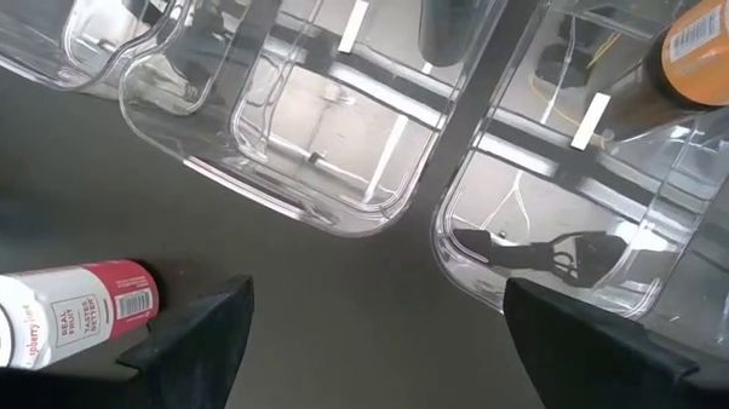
> How far must you still advance to be level with the pink can at (57, 317) (cm)? Answer in JSON.
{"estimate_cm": 9.3}
> How far across, left or right, is the pink can at (57, 317) from the jaws (cm)? Answer in JSON. Count right as positive.
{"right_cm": -17.5}
> Based on the wrist camera, what up or down move of the end effector aligns it with the pink can at (57, 317) (cm)? Answer in JSON. Use signs: + is down.
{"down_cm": 7.6}
